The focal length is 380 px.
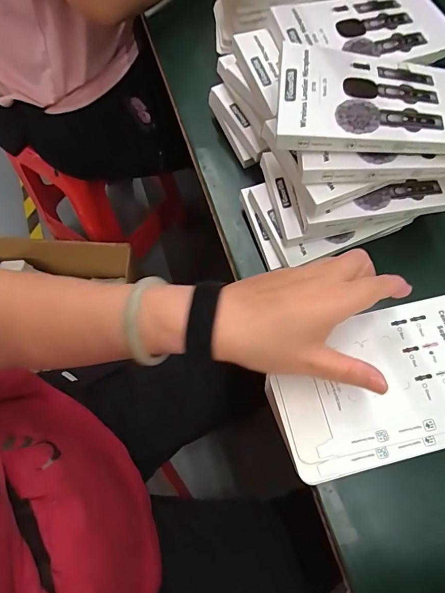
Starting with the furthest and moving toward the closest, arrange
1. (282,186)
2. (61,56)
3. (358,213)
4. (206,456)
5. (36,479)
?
(206,456) > (61,56) > (282,186) > (358,213) > (36,479)

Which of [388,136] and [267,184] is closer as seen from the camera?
[388,136]

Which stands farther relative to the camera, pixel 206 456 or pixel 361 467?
pixel 206 456

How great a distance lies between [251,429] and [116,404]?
551 millimetres

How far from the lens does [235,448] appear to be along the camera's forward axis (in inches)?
36.71

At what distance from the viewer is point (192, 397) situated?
1.625 ft

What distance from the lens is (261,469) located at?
35.28 inches

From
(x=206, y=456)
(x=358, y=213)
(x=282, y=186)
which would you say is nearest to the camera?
(x=358, y=213)

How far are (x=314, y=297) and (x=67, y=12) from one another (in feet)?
2.003

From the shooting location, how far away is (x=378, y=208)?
0.374 meters

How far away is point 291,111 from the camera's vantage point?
0.339 m

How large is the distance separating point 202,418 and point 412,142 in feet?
1.247

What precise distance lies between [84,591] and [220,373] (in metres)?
0.282

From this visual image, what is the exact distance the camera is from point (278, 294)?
0.277 m

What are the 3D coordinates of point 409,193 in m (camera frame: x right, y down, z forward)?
(0.178, -0.092, 0.379)

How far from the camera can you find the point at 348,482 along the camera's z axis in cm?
34.5

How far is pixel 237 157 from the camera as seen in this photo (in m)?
0.514

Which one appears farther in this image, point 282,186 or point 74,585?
point 282,186

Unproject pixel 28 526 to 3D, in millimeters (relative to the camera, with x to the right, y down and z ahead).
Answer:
(-161, 192, 289)

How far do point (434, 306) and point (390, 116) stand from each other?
0.532 feet

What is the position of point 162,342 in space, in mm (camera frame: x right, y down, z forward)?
(-43, 37, 277)

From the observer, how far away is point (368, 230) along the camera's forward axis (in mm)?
409

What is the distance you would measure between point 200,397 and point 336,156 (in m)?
0.322
